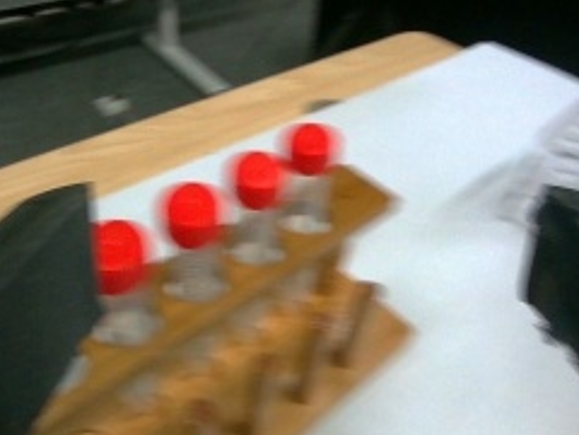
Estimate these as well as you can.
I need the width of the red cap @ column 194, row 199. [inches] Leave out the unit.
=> 0.6
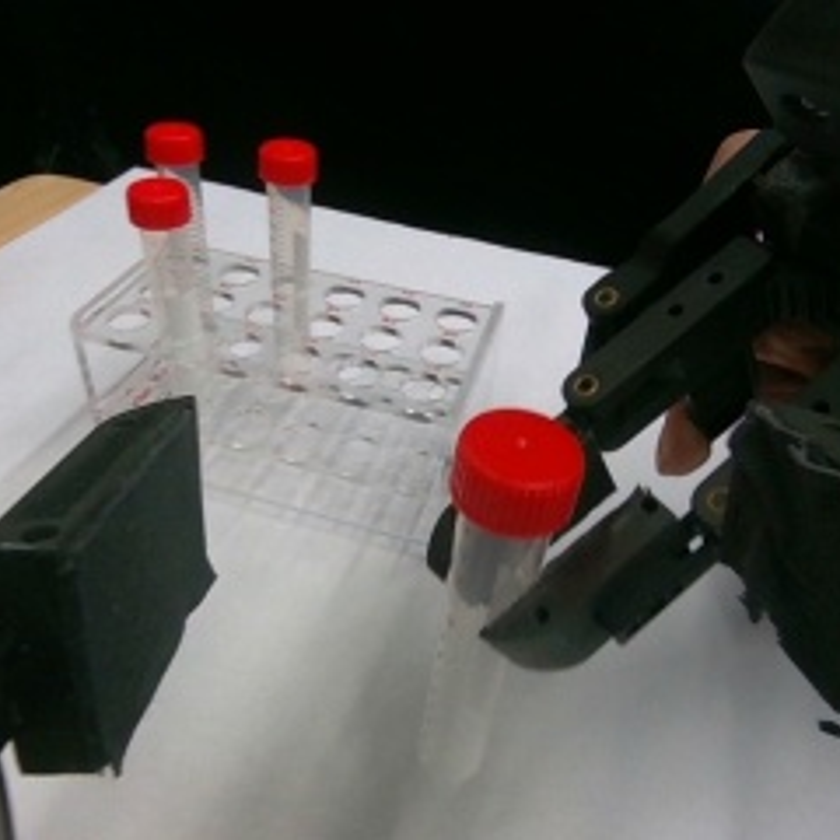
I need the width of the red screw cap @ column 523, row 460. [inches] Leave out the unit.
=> 0.8
